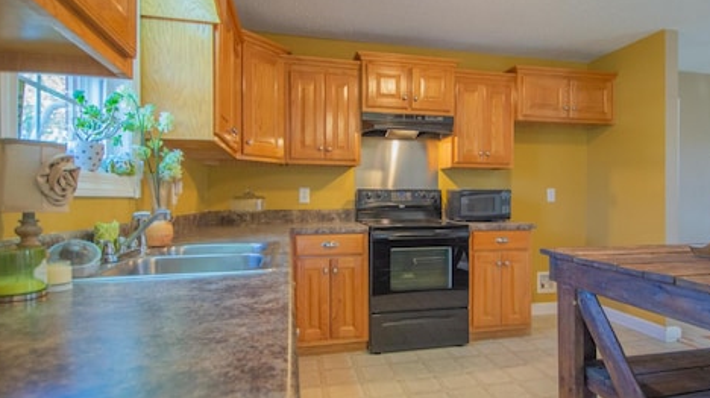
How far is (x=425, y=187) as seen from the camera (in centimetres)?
340

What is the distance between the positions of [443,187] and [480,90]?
87 centimetres

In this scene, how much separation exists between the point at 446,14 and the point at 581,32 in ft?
3.70

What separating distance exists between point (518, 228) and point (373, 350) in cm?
137

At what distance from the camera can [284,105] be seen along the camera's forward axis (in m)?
2.96

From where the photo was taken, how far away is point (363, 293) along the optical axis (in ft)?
9.16

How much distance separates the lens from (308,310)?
275cm

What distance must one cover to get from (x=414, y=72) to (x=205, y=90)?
1671mm

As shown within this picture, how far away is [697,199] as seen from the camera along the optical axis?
146 inches

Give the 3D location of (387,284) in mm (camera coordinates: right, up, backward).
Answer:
(239, -589, -2757)

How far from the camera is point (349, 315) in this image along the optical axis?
2.79 metres

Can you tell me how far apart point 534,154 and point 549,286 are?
3.99 ft

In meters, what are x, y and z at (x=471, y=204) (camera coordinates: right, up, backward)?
(0.93, -0.04, -3.07)

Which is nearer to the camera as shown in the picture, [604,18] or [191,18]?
[191,18]

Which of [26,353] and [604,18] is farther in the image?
[604,18]

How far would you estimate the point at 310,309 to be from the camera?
2.76 metres

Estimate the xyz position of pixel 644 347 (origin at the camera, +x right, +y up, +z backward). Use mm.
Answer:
(2077, -1059, -2688)

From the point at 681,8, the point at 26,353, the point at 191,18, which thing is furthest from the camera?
the point at 681,8

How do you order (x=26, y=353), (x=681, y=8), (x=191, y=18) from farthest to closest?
(x=681, y=8) > (x=191, y=18) > (x=26, y=353)

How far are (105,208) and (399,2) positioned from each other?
206 centimetres

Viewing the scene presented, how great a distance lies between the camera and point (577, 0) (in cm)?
244

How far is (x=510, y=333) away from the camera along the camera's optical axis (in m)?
2.95
